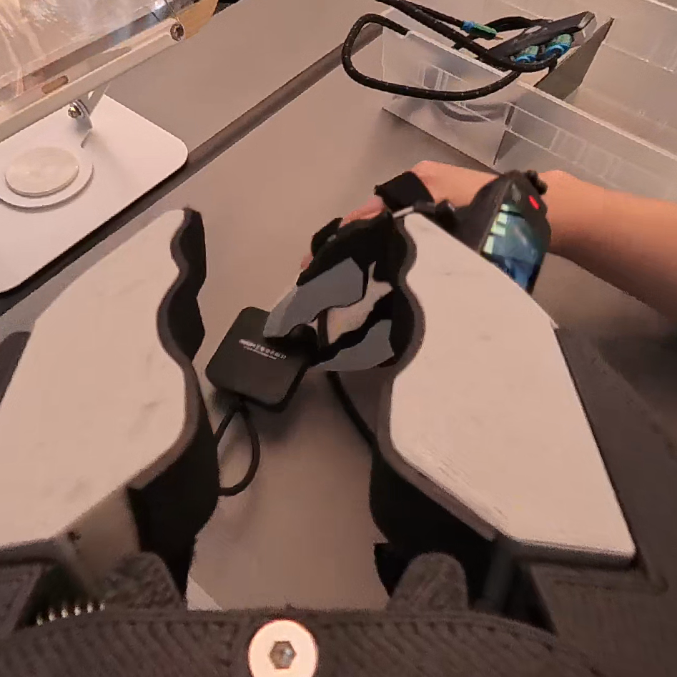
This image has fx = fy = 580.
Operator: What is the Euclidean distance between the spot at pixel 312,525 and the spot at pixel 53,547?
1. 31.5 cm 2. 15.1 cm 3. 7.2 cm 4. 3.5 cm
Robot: 1.
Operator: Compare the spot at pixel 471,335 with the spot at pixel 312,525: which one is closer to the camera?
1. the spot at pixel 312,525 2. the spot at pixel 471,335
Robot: 2.
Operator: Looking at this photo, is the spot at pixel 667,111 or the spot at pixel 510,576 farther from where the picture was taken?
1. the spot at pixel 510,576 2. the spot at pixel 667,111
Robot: 2.
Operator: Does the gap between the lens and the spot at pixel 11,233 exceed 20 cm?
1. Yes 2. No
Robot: 1.
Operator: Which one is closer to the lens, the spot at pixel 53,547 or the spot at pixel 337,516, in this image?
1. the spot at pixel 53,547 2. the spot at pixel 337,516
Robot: 1.
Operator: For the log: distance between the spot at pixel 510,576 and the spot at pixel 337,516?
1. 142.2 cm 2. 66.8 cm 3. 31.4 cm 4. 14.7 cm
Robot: 3.
